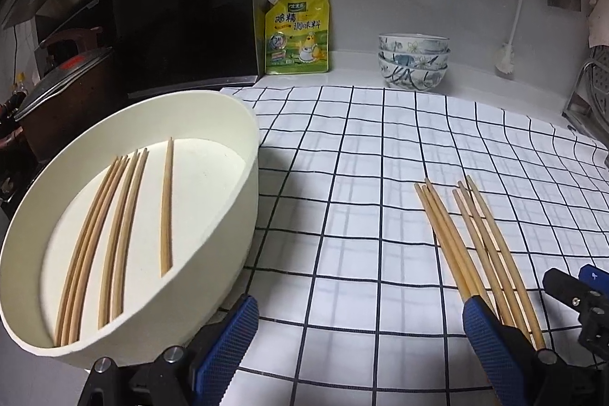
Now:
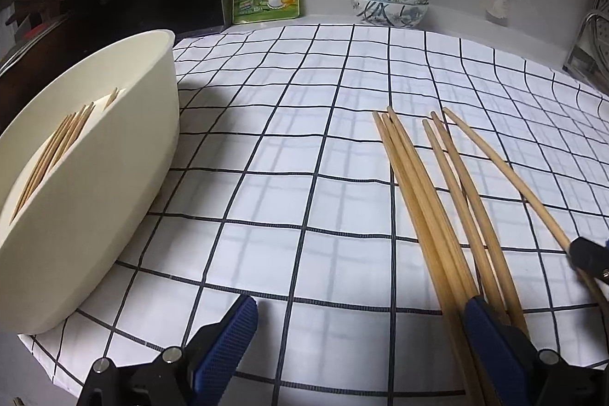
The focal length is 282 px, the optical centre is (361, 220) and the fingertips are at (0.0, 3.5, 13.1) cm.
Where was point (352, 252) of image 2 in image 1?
[414, 298]
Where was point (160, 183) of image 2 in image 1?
[250, 243]
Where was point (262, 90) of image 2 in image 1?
[317, 156]
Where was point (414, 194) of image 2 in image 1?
[452, 253]
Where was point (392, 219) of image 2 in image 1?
[439, 273]
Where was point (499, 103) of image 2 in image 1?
[509, 165]
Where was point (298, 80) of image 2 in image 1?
[347, 147]
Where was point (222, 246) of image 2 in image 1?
[317, 296]
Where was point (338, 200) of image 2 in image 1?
[399, 260]
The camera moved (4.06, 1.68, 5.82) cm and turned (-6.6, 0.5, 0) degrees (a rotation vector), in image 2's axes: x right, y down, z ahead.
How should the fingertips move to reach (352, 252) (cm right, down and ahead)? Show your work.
Match in image 1: (414, 298)
Lens distortion: small
Corrected for the turn = (414, 298) rotated by (6.6, -0.5, 0) degrees = (410, 264)
Shift in x = 410 - 352 = 58 px
Pixels from centre = 410 - 361 = 49 px
Depth = (focal length × move right - pixels from centre × move ahead) / shift = (282 × 4.06 - 49 × 5.82) / 58 = (1144.92 - 285.18) / 58 = 859.74 / 58 = 14.8 cm
Right of the camera = (x - centre x) × depth / focal length = (352 - 361) × 14.8 / 282 = -0.5 cm
Down from the camera = (y - centre y) × depth / focal length = (252 - 220) × 14.8 / 282 = 1.7 cm
Offset = (right, down, depth) - fingertips = (-0.5, 1.7, 14.8) - (0.0, 3.5, 13.1) = (-0.5, -1.8, 1.7) cm
Between the fingers? no
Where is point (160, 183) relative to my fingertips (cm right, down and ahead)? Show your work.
Match in image 1: (250, 243)
Lens distortion: too large to triangulate
Estimated depth ≈ 14.1 cm
Right of the camera ≈ -12.5 cm
Down from the camera ≈ -2.3 cm
Offset = (right, down, depth) - fingertips = (-12.5, -2.3, 14.1) - (0.0, 3.5, 13.1) = (-12.5, -5.8, 1.0) cm
Between the fingers? no
